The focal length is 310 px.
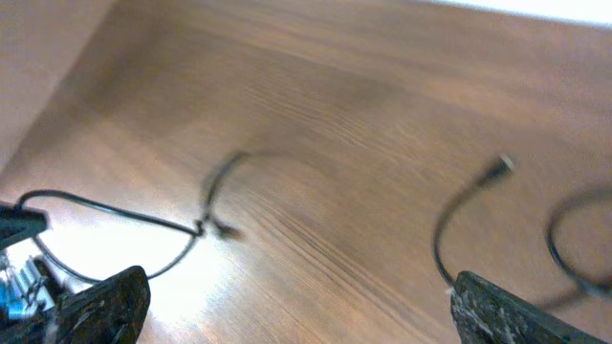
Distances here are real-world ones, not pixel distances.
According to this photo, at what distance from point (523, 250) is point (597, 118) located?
0.17 meters

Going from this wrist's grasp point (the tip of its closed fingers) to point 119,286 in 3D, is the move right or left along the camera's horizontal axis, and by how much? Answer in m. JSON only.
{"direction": "left", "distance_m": 0.048}

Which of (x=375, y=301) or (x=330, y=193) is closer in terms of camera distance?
(x=375, y=301)

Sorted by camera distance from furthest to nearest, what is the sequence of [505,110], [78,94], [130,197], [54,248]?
1. [78,94]
2. [54,248]
3. [130,197]
4. [505,110]

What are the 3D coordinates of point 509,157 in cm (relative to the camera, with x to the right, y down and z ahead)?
(24.0, -1.7, 35.9)

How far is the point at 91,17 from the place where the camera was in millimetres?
854

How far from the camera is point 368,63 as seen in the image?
47.6 cm

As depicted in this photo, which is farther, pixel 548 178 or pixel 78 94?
pixel 78 94

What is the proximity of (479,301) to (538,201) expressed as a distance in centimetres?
32.8

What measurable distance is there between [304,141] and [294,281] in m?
0.20

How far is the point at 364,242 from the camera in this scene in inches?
15.52

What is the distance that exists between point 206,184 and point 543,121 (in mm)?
484

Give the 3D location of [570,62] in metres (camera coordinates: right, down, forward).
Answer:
(0.316, -0.129, 0.364)

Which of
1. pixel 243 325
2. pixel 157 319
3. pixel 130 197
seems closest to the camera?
pixel 243 325

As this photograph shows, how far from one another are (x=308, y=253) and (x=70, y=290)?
0.50m

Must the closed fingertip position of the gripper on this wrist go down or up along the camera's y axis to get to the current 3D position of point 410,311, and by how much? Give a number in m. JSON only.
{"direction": "down", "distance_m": 0.123}

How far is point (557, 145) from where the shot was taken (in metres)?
0.34

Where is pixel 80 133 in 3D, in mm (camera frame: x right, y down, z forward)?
(-537, -92, 742)

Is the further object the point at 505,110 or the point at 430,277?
the point at 505,110

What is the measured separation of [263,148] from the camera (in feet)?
1.66

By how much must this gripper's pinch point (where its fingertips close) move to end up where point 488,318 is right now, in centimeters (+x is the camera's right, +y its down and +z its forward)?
(4.7, 0.2, -1.7)

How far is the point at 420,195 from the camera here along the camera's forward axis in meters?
0.39

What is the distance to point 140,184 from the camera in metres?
0.60

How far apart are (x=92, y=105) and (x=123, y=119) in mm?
150

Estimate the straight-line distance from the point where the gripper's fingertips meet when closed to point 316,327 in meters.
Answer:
0.33

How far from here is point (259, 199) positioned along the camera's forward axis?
1.570ft

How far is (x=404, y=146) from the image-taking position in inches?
16.24
